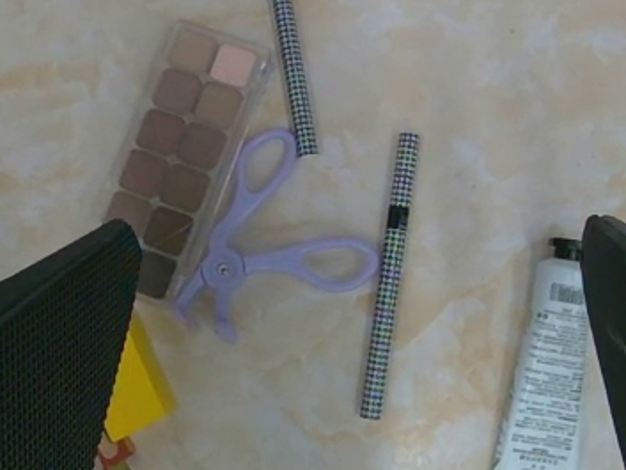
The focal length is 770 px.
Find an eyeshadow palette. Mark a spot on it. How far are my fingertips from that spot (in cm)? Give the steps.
Where the fingertips would meet: pixel (358, 236), depth: about 14.9 cm
Eyeshadow palette: pixel (206, 82), depth: about 36.9 cm
Ahead = object depth - fingertip depth = 36.9 - 14.9 = 22.0 cm
Right of the fingertips: about -7.3 cm
Down from the fingertips: about -4.6 cm
Distance = sqrt(ahead^2 + right^2 + down^2) = sqrt(22.0^2 + (-7.3)^2 + (-4.6)^2) = 23.6 cm
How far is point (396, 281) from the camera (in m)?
0.348
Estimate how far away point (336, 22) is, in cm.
37.8
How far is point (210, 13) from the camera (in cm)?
38.0
